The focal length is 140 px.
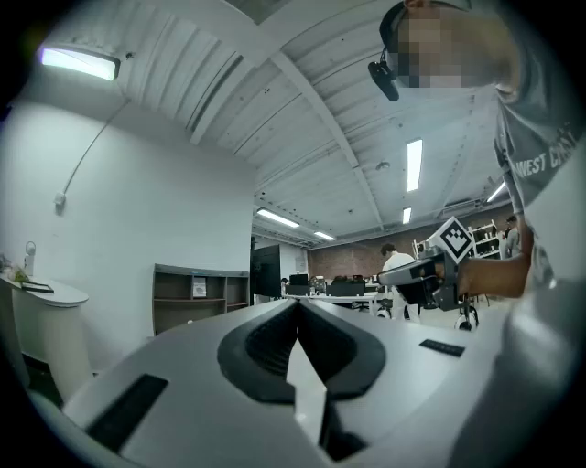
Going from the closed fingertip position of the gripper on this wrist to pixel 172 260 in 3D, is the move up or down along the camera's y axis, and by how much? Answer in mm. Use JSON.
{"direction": "down", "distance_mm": 180}

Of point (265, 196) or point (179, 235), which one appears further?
point (265, 196)

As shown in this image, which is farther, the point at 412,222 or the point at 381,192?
the point at 412,222

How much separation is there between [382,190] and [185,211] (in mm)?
3409

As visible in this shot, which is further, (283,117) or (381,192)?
(381,192)

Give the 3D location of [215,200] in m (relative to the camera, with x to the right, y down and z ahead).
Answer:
(-0.879, -0.365, 1.399)

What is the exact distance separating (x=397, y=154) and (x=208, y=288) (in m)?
3.102

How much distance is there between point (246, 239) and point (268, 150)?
127.0 cm

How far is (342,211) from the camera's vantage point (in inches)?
140.30

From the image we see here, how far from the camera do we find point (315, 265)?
17.701ft

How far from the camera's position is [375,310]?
2408 mm

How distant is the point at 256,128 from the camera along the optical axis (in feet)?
4.645

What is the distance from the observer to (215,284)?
1.214 m

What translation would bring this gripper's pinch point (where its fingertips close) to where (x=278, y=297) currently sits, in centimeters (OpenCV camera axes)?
(-21.0, 78.6, 157.9)

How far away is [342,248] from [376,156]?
3.798 meters

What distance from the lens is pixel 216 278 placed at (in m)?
1.240

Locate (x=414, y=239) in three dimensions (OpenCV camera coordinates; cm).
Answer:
(397.7, 22.6, 373.4)

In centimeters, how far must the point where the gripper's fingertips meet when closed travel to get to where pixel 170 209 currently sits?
147.5

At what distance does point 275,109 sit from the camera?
1.199 meters

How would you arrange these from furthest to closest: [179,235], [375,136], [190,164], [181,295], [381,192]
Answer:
[381,192], [375,136], [190,164], [179,235], [181,295]

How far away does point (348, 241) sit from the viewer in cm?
495.2

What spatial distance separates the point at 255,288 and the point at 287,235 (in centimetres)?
266.3

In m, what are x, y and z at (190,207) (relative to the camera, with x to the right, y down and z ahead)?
(-1.025, -0.260, 1.169)

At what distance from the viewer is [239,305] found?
4.440 ft

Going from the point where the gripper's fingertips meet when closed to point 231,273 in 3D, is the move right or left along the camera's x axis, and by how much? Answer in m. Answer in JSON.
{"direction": "left", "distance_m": 0.686}

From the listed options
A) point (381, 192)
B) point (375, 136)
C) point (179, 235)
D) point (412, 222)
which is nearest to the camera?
point (179, 235)

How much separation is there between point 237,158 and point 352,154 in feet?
5.177
